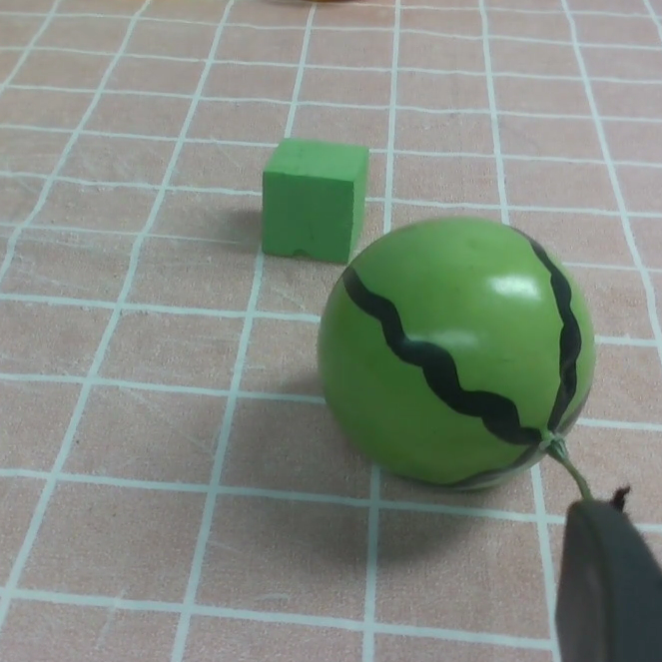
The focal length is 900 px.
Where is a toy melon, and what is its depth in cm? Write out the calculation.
Location: (457, 351)
Edges: (320, 320), (590, 382)
Size in the image = √((590 - 320)² + (382 - 320)²) = 277 px
Physical size ≈ 7.4 cm
Distance from the camera = focal length · physical size / size in the image = 900 · 7.4 / 277 = 24.0 cm
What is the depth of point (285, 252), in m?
0.35
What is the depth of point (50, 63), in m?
0.48
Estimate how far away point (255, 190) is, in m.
0.39
